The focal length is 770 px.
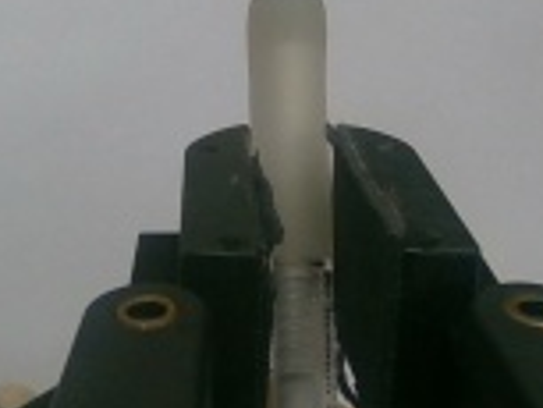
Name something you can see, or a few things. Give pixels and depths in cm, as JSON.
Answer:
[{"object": "slim frosted translucent plastic pen", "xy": [289, 90], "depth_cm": 10.0}]

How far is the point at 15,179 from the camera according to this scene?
24.2cm

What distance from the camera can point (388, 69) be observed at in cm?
31.1

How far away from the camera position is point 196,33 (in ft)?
0.980

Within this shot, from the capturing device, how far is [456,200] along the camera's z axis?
27.9 cm

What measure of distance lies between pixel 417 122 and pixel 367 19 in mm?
57

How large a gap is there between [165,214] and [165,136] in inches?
1.29

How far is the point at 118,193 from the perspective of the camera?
249 mm

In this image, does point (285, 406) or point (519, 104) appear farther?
point (519, 104)

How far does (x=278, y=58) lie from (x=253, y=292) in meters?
0.036

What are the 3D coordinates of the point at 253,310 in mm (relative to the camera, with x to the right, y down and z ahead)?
(-2, 11, 79)

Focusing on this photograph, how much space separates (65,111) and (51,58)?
2.6 cm

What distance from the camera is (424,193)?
0.088m

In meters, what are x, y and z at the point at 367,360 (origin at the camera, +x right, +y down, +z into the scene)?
(0.011, 0.017, 0.088)

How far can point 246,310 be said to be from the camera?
0.079 m

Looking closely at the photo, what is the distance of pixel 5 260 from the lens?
22.6 centimetres

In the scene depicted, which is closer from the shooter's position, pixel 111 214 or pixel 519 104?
pixel 111 214

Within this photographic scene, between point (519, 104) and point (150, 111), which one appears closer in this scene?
point (150, 111)
